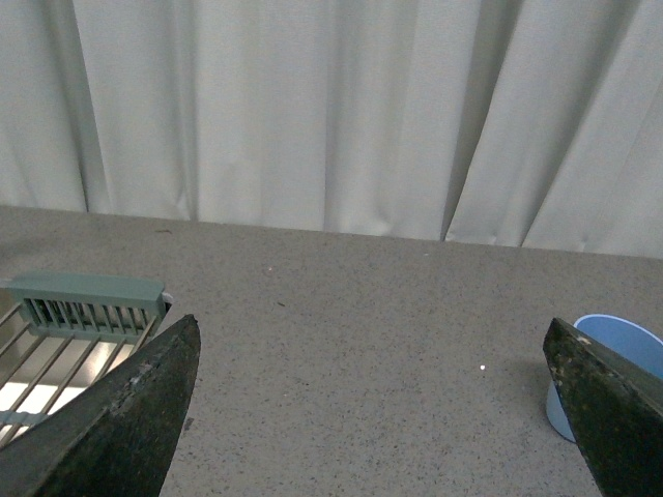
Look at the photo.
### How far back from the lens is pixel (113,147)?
approximately 60.0 cm

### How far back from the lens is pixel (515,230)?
approximately 64.8 cm

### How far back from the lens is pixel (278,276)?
approximately 55.9 cm

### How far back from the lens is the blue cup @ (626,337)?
approximately 36.5 cm

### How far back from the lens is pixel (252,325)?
approximately 48.0 cm

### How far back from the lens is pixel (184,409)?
approximately 9.2 cm

